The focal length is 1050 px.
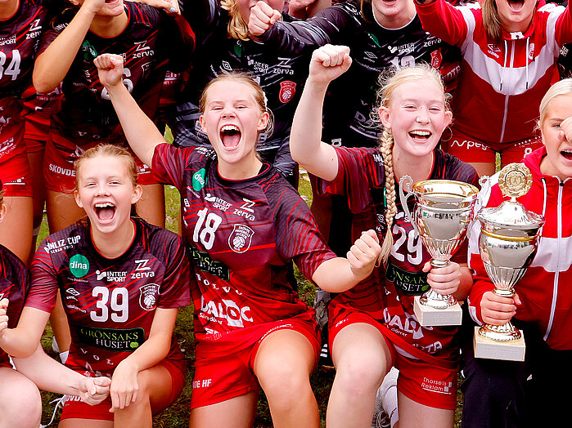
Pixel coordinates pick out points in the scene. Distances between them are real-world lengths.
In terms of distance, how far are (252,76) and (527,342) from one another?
71.4 inches

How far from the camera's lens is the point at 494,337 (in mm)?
3521

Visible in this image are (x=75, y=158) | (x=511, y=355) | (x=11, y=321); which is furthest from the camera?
(x=75, y=158)

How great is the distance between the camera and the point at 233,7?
4839mm

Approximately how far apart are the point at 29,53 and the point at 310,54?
3.92 feet

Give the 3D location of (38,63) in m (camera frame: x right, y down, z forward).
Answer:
(-1.01, -0.62, 4.60)

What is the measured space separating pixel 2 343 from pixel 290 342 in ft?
3.35

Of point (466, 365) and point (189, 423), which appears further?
point (189, 423)

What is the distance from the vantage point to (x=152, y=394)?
4240 mm

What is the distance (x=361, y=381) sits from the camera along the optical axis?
3.87 metres

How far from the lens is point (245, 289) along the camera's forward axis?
4270 millimetres

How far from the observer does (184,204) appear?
172 inches

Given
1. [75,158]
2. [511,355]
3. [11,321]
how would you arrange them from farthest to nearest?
[75,158] > [11,321] > [511,355]

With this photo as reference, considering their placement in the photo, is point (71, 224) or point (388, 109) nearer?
point (388, 109)

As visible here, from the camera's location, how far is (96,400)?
13.5 ft

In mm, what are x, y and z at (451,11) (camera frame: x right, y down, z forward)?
(748, -925, 4744)

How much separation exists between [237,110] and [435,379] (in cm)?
130

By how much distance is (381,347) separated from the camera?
13.1ft

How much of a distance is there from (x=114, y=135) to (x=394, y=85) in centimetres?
161

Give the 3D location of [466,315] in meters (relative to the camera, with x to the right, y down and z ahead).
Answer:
(0.71, 0.40, 4.10)

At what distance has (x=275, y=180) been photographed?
4.27 metres

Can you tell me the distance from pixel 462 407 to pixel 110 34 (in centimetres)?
228

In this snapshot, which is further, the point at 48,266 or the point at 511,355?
the point at 48,266
